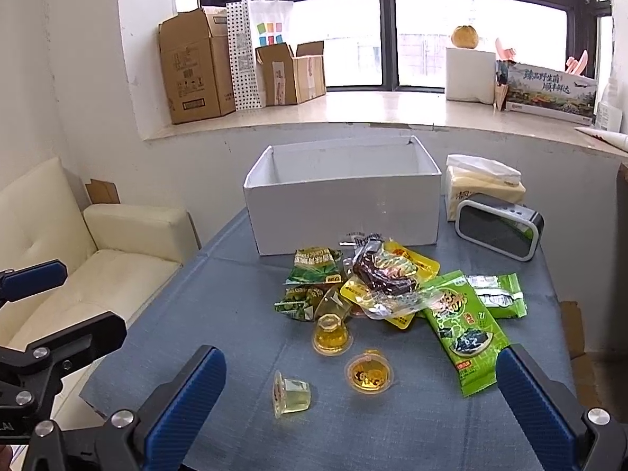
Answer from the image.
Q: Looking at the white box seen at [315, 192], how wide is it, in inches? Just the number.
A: 11.1
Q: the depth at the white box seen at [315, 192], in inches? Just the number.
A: 17.7
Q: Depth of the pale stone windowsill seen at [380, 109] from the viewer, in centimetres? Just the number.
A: 81.8
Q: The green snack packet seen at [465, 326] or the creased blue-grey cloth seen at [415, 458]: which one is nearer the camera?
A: creased blue-grey cloth
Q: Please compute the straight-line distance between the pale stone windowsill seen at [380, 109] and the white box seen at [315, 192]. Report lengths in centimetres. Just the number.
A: 49.2
